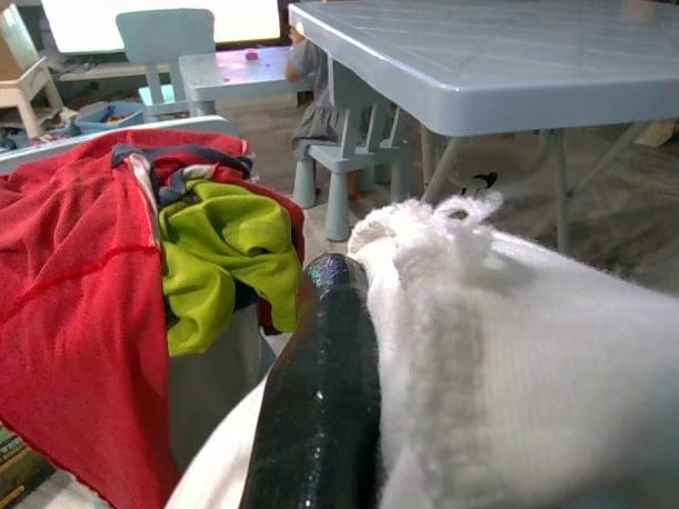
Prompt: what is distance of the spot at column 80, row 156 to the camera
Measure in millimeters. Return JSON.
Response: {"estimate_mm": 466}

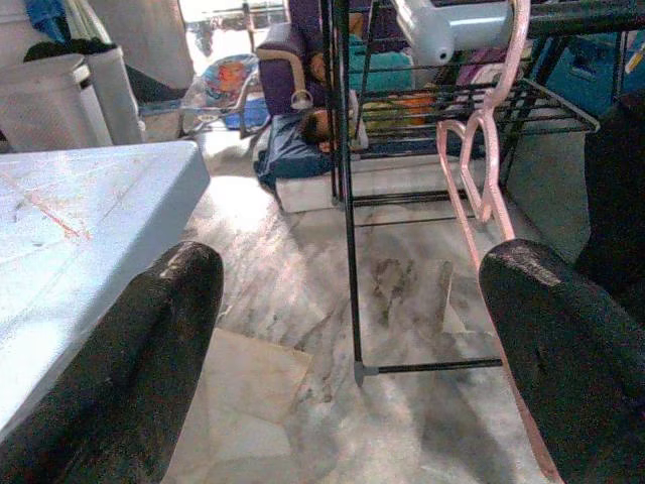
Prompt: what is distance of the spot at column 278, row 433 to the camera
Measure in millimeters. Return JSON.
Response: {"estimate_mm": 892}

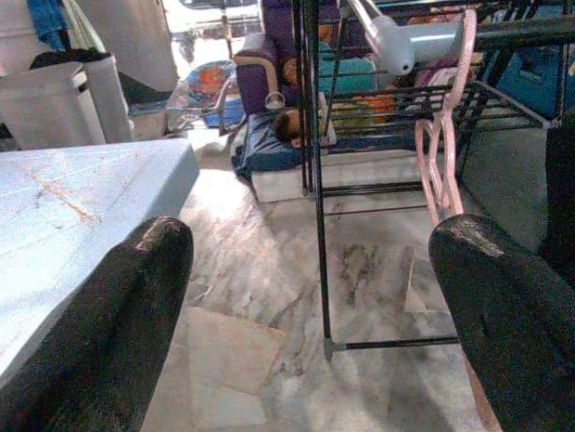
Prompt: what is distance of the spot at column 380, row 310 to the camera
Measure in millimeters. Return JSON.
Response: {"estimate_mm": 1105}

